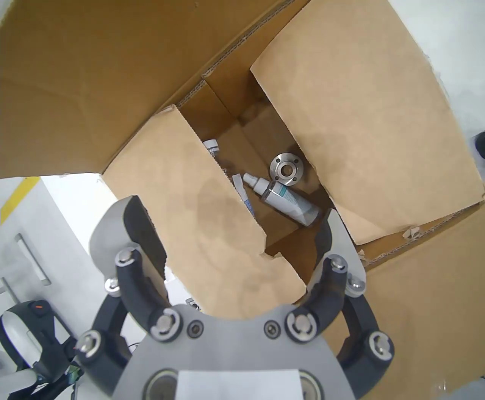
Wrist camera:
Q1. Does the round grey metal flange measure narrower than 0.03 meters?
A1. No.

Q2. Please state how far the white cap seen at (x=251, y=180) has to travel left/right, up/down and forward/back, in directions relative to the camera, to get to the round grey metal flange seen at (x=286, y=169). In meters, please.
A2. 0.056 meters right; 0.016 meters up; 0.009 meters back.

